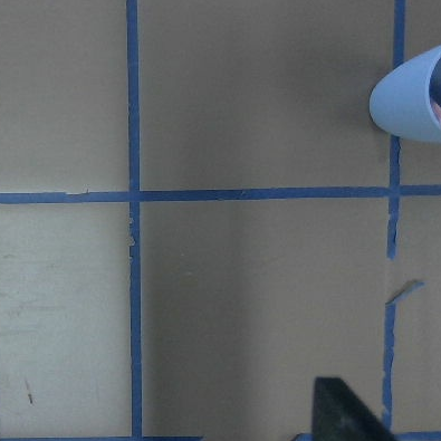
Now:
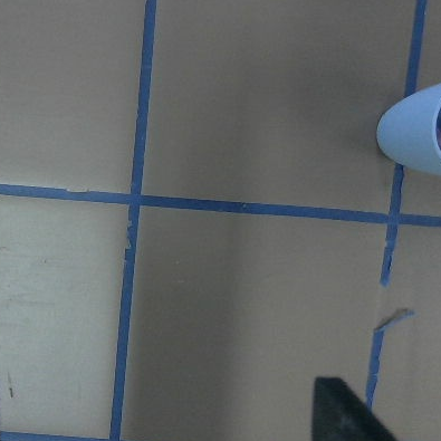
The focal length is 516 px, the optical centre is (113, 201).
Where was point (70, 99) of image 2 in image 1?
[61, 103]
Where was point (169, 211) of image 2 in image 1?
[169, 205]
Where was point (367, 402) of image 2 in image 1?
[385, 378]
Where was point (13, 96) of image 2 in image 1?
[5, 106]
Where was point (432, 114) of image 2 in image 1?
[424, 82]
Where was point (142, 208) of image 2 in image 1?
[142, 204]
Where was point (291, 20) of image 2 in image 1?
[273, 4]
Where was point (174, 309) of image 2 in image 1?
[184, 302]
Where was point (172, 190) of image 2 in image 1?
[170, 183]
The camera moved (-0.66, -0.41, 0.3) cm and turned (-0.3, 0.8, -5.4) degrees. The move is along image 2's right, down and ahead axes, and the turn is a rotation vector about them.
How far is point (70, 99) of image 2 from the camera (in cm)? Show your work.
Match in image 1: (61, 103)
Lens distortion: small
Without the rotation = (61, 103) rotated by (0.3, -0.8, 5.4) degrees = (63, 95)
Parallax in x = 63 - 70 = -7 px, too small to triangulate
Depth by eye ≈ 47.3 cm
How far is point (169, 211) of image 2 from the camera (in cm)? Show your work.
Match in image 1: (169, 205)
Lens distortion: small
Without the rotation = (169, 205) rotated by (0.3, -0.8, 5.4) degrees = (161, 207)
Parallax in x = 161 - 169 = -8 px, too small to triangulate
Depth by eye ≈ 48.2 cm
